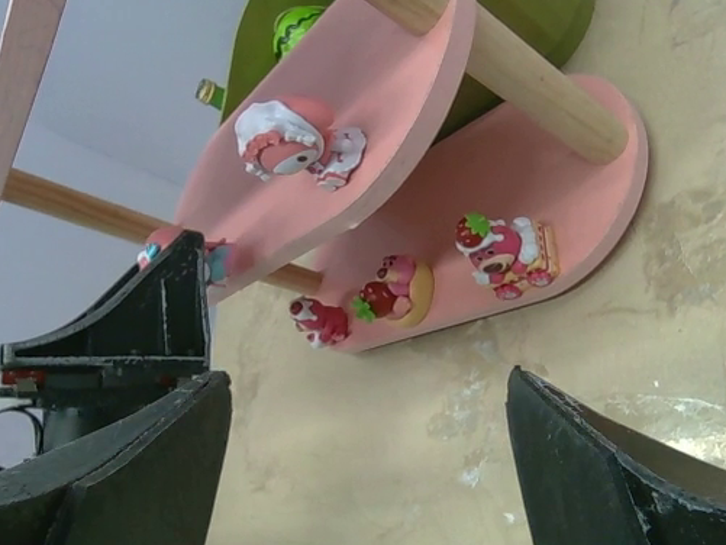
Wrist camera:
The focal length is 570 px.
- the toy at pixel <287, 136> width, estimated (mm): 36
- length estimate for the toy at pixel <287, 136> (mm): 66
